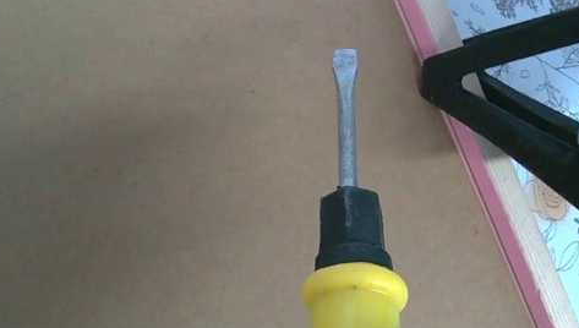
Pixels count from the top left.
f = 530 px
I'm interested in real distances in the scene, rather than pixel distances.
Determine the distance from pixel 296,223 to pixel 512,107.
96 mm

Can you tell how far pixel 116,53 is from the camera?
148 mm

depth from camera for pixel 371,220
99 mm

